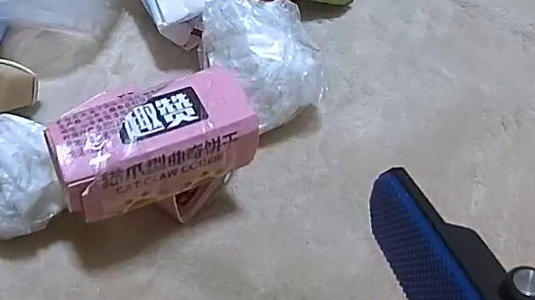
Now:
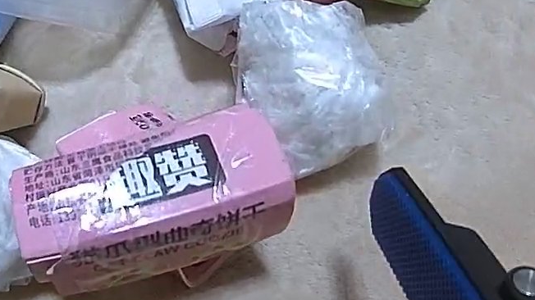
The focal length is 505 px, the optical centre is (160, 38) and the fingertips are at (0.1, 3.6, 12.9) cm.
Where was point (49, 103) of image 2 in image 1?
[42, 96]
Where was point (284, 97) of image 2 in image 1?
[241, 69]
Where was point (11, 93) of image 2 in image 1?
[10, 78]
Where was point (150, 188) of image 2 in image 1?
[155, 124]
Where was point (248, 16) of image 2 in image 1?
[210, 11]
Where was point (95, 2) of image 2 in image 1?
[83, 9]
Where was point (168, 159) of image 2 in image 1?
[165, 104]
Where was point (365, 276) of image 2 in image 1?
[319, 203]
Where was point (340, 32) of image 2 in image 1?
[282, 21]
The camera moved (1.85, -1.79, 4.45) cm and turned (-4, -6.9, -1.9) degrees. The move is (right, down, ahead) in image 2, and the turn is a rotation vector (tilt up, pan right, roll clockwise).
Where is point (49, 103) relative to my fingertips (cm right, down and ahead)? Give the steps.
Same point in image 1: (42, 96)
Lens distortion: small
Corrected for the turn = (42, 96) rotated by (4, 6.9, 1.9) degrees = (104, 57)
Shift in x = 104 - 49 = 55 px
Pixels from centre = 104 - 160 = -56 px
Depth = (focal length * move right - pixels from centre * move ahead) / shift = (505 * 1.85 - (-56) * 4.45) / 55 = (934.25 - (-249.2)) / 55 = 1183.45 / 55 = 21.5 cm
Right of the camera = (x - centre x) * depth / focal length = (49 - 160) * 21.5 / 505 = -4.7 cm
Down from the camera = (y - centre y) * depth / focal length = (103 - 38) * 21.5 / 505 = 2.8 cm
From the fingertips = (right, down, depth) - fingertips = (-4.7, 2.8, 21.5) - (0.1, 3.6, 12.9) = (-4.8, -0.8, 8.6) cm
Between the fingers? no
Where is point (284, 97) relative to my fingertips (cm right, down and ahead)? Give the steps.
Same point in image 1: (241, 69)
Lens distortion: small
Corrected for the turn = (241, 69) rotated by (4, 6.9, 1.9) degrees = (304, 38)
Shift in y = 38 - 97 = -59 px
Pixels from centre = 38 - 38 = 0 px
Depth = (focal length * move down - pixels from centre * move ahead) / shift = (505 * (-1.79) - 0 * 4.45) / (-59) = (-903.95 - 0) / (-59) = -903.95 / (-59) = 15.3 cm
Right of the camera = (x - centre x) * depth / focal length = (284 - 160) * 15.3 / 505 = 3.8 cm
Down from the camera = (y - centre y) * depth / focal length = (97 - 38) * 15.3 / 505 = 1.8 cm
From the fingertips = (right, down, depth) - fingertips = (3.8, 1.8, 15.3) - (0.1, 3.6, 12.9) = (3.7, -1.8, 2.4) cm
Between the fingers? no
